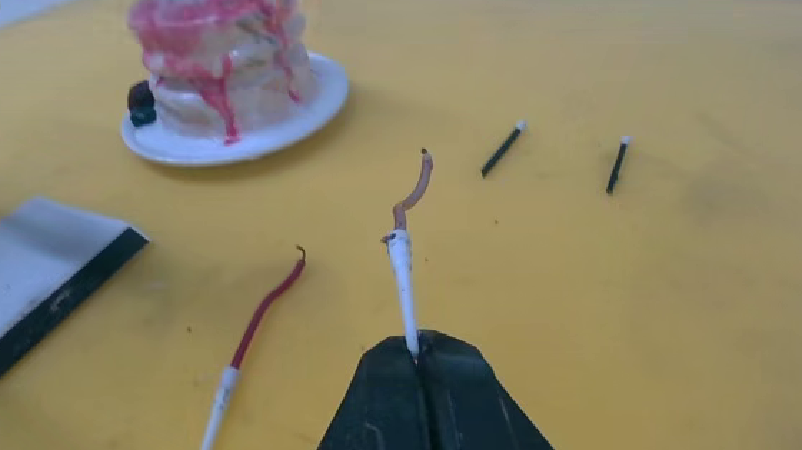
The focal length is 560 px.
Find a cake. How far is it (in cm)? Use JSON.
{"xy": [219, 27], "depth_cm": 23.8}
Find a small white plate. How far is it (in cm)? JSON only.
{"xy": [162, 146], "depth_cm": 27.1}
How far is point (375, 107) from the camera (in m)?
0.30
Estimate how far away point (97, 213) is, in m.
0.25
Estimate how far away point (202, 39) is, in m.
0.24
